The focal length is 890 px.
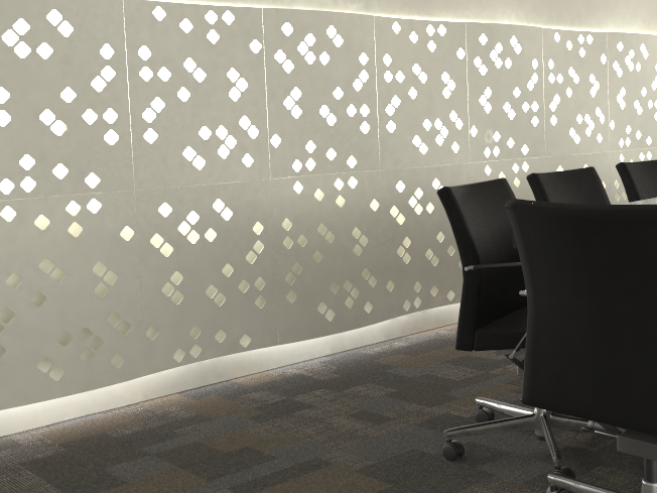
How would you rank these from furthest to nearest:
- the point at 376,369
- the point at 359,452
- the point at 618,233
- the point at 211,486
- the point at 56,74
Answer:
1. the point at 376,369
2. the point at 56,74
3. the point at 359,452
4. the point at 211,486
5. the point at 618,233

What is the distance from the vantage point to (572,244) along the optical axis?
1.78 meters

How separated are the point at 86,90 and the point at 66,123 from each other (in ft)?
0.43

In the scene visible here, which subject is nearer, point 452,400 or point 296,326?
point 452,400

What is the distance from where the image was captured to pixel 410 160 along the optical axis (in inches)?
154

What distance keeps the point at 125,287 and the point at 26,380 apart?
45 cm

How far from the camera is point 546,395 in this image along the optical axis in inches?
75.3

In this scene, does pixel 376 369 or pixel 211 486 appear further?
pixel 376 369

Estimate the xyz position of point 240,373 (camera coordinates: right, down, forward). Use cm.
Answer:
(-34, 49, 347)

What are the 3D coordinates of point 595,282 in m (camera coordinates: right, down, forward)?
(0.52, 0.07, 1.78)

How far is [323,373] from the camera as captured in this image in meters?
3.48

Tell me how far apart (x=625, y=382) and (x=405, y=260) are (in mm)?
2297

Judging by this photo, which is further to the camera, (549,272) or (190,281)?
(190,281)

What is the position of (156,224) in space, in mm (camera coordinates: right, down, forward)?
(-601, -77, 3097)

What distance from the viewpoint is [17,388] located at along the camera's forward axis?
2791mm

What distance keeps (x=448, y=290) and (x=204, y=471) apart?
1.97m

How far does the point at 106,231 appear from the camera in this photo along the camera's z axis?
118 inches

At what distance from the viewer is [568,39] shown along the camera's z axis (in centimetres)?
472

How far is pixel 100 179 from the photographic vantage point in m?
2.96

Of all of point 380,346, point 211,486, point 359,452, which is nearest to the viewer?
point 211,486

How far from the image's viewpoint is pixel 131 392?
10.3 feet

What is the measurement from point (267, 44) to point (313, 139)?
43 centimetres

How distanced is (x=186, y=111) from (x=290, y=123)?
488 millimetres
